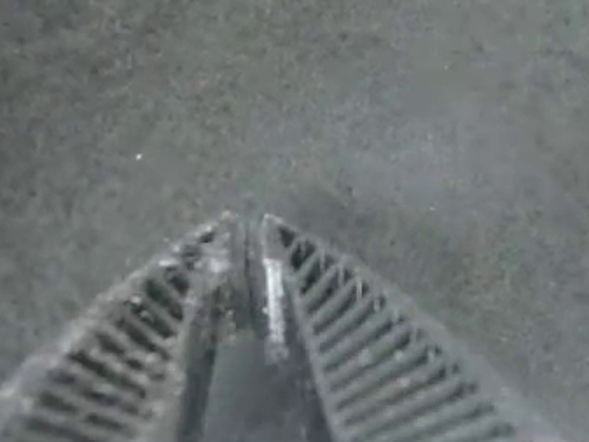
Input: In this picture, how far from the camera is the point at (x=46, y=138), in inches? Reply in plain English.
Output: The z-distance from the camera to the point at (x=46, y=138) is 5.7 in.
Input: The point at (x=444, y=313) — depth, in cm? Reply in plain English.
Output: Seen from the camera, the point at (x=444, y=313) lies at a depth of 16.0 cm.
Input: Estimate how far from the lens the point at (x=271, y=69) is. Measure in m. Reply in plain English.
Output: Looking through the camera, the point at (x=271, y=69) is about 0.155 m away.
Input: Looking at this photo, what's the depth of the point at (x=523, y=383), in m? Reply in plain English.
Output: The distance from the camera to the point at (x=523, y=383) is 0.163 m.
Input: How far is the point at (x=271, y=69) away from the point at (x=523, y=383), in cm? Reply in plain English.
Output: The distance separating the point at (x=271, y=69) and the point at (x=523, y=383) is roughly 8.1 cm.
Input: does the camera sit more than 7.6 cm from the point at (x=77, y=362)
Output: yes
